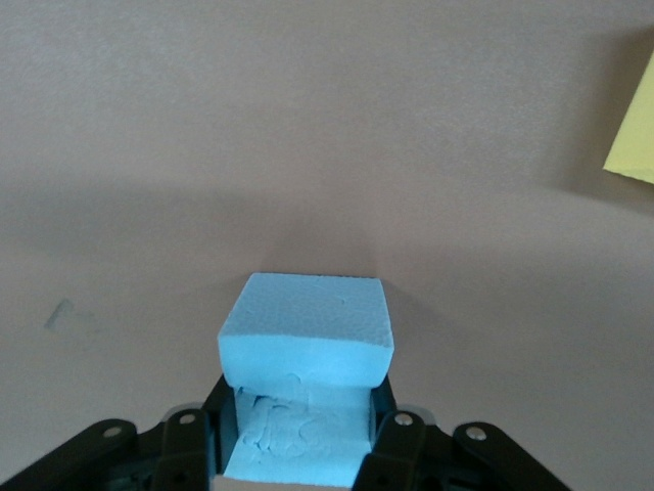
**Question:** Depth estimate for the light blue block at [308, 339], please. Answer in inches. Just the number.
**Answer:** 5.0

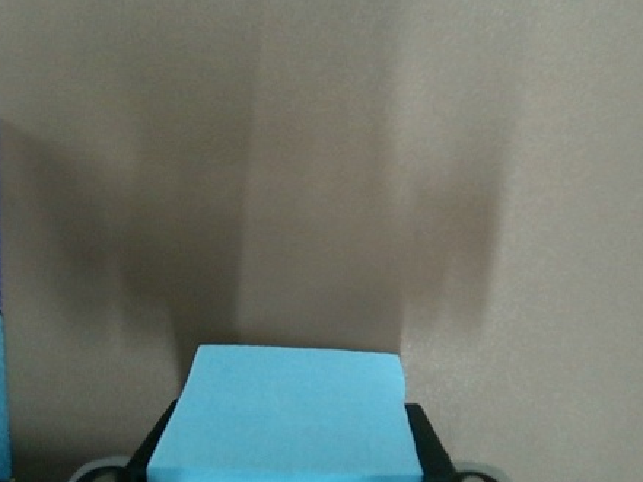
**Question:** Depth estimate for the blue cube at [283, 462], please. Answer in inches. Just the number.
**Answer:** 4.7

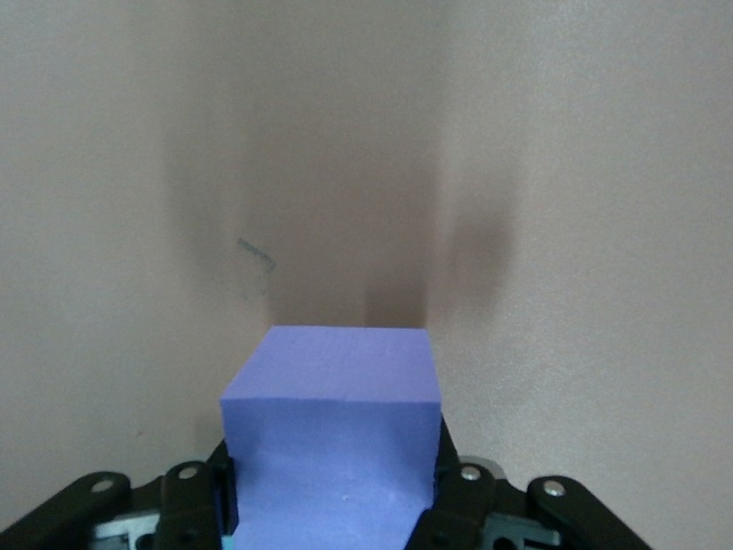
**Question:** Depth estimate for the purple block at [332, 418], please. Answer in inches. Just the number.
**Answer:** 4.5

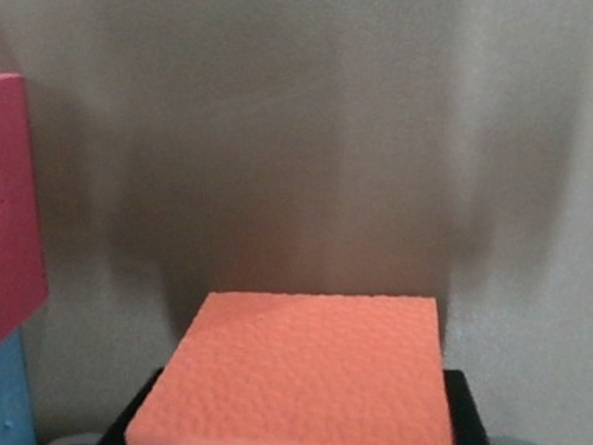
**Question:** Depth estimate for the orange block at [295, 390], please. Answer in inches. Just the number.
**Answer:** 5.2

